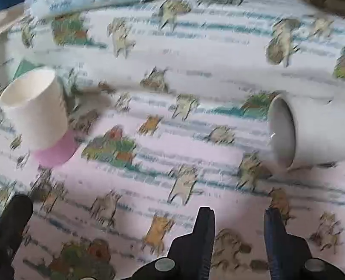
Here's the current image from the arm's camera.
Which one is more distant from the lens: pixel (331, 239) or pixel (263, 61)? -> pixel (263, 61)
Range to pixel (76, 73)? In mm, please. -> 382 millimeters
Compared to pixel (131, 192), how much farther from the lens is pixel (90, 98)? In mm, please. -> 133 millimeters
